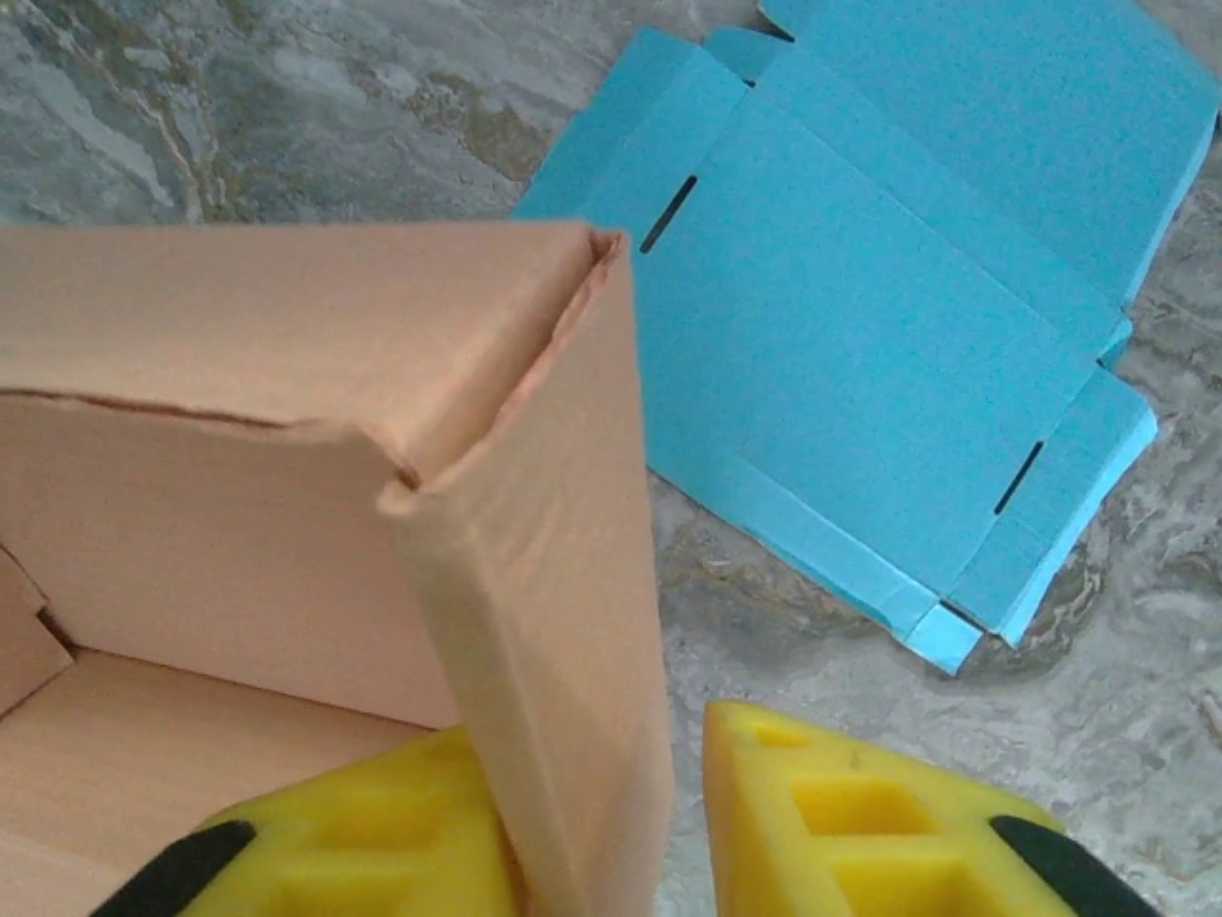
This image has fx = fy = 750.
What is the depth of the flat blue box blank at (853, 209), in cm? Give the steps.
Physical size ≈ 29.2 cm
Edge pixels: (625, 52), (1156, 418)
Apparent size = sqrt((1156 - 625)^2 + (418 - 52)^2) = 645 px
Depth = focal length * physical size / apparent size = 750 * 29.2 / 645 = 34.0 cm
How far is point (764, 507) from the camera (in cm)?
31.9
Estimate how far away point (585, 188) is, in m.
0.303
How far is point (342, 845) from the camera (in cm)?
6.9
